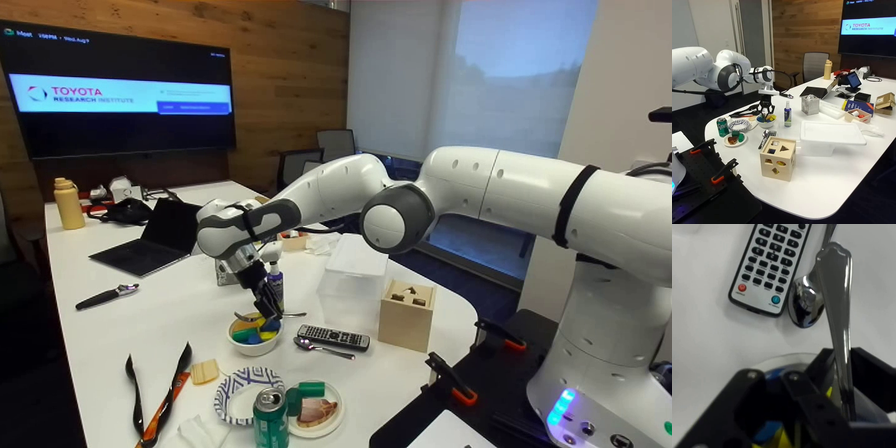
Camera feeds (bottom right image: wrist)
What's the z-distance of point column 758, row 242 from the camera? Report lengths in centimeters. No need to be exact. 25
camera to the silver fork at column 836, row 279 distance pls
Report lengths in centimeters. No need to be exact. 16
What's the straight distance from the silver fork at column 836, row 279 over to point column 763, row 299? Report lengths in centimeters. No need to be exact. 10
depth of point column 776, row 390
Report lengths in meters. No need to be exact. 0.12
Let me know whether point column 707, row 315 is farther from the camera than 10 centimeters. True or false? true
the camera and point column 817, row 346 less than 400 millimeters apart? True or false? true
